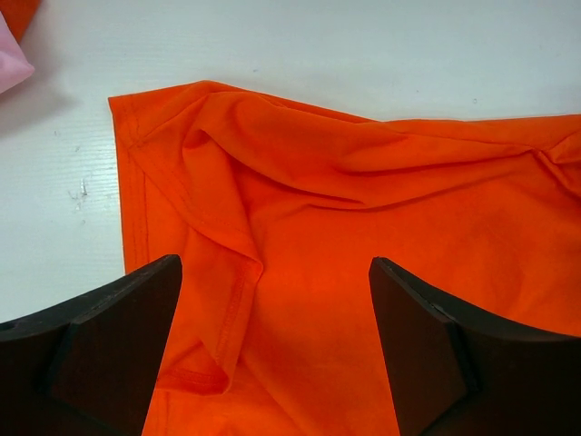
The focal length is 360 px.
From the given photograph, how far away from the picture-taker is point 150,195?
0.271 meters

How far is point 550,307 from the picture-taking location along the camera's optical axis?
0.997 ft

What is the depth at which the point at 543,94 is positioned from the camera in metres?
0.316

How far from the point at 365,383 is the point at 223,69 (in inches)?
10.88

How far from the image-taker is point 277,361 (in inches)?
10.69

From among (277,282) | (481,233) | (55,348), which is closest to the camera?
(55,348)

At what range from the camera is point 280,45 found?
0.290 metres

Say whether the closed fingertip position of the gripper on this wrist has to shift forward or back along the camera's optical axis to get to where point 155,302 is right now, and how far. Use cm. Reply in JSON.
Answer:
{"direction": "back", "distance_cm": 2.6}

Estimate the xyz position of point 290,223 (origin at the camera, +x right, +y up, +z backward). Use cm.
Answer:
(0.3, 0.0, -28.2)

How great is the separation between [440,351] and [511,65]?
333 mm

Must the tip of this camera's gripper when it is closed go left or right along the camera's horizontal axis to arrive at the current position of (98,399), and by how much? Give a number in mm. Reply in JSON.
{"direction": "left", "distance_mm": 41}

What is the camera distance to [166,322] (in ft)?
0.442

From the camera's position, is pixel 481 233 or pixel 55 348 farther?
pixel 481 233

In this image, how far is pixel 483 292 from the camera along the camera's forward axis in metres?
0.297

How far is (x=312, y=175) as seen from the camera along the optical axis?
0.910 ft

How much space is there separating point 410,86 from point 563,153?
0.471 ft

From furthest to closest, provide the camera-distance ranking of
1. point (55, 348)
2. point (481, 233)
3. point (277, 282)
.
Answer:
point (481, 233)
point (277, 282)
point (55, 348)

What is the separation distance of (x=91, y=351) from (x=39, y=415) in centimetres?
1.6

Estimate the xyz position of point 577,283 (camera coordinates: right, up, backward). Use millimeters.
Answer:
(256, -53, -308)

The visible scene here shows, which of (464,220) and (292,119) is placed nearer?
(292,119)

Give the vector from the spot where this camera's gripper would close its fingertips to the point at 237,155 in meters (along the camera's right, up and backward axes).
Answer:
(-0.030, 0.066, -0.108)

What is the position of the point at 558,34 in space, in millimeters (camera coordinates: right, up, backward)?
(249, 173, -321)

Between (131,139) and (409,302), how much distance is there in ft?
0.796

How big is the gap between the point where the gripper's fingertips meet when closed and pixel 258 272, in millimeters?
127

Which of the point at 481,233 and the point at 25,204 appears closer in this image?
the point at 25,204

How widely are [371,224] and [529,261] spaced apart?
14.5 cm

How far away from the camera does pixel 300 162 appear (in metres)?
0.269
